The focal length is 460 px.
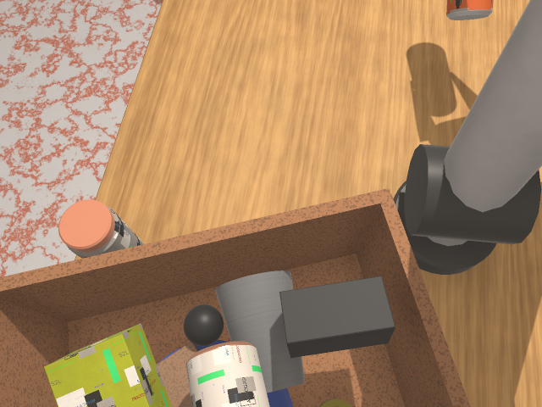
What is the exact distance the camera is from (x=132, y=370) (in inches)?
14.66

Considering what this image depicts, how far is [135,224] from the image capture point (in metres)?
0.62

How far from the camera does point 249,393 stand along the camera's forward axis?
0.38 m

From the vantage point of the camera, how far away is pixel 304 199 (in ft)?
2.05

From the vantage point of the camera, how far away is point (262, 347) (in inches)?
17.36

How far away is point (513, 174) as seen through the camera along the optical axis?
401 mm

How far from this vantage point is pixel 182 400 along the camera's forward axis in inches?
18.02

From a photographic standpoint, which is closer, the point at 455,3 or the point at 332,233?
the point at 332,233

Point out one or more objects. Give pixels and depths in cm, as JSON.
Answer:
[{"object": "cup", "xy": [262, 324], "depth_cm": 44.6}, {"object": "box", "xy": [336, 316], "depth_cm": 39.4}, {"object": "jar", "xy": [95, 230], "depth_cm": 47.6}, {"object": "ball", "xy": [203, 325], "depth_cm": 46.5}]

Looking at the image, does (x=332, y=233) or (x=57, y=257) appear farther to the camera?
(x=57, y=257)

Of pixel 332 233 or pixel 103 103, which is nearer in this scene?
pixel 332 233

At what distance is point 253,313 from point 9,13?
6.938 ft

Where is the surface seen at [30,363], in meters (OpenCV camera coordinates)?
(-0.244, 0.161, 0.460)

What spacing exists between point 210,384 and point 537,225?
473 millimetres

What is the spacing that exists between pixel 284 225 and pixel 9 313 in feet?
0.93

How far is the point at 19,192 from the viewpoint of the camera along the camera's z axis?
5.382 ft

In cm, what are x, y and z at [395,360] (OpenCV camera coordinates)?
(14.0, 17.7, 51.1)

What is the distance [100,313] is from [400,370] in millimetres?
363
